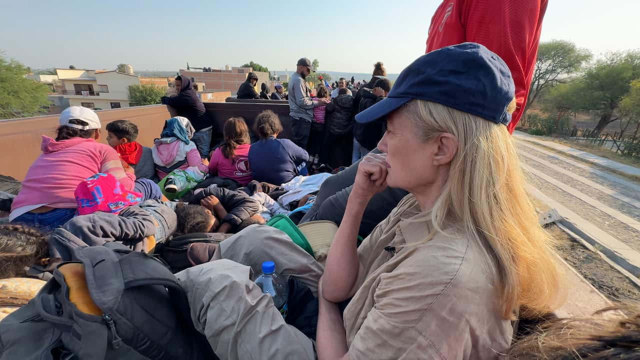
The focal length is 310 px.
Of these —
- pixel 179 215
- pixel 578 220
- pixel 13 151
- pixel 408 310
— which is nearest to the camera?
pixel 408 310

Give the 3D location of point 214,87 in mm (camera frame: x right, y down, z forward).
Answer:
(-23389, -20514, 68312)

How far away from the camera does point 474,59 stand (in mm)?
1028

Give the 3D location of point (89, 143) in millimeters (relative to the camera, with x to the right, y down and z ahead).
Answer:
(-2060, -324, 2758)

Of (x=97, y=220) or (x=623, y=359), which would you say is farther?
(x=97, y=220)

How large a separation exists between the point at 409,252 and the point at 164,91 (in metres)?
63.6

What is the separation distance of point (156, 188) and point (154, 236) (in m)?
1.11

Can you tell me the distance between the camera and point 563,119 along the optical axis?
31.8 meters

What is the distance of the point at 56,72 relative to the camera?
6438 cm

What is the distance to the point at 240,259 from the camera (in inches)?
66.8

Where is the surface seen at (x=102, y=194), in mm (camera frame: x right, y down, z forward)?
(-1680, 114, 2389)

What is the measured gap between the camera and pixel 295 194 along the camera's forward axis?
3.56 metres

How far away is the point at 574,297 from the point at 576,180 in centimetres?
1132

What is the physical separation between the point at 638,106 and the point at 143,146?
34.0 meters

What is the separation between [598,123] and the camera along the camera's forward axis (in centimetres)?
3344

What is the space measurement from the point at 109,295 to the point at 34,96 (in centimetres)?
5028

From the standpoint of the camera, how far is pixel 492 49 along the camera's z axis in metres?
1.84

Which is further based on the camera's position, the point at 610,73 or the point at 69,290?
the point at 610,73

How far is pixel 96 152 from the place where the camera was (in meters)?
2.75

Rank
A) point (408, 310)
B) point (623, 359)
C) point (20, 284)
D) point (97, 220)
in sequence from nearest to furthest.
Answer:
point (623, 359)
point (408, 310)
point (20, 284)
point (97, 220)

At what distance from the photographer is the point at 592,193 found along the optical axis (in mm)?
9977

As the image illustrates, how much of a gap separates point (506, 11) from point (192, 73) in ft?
250
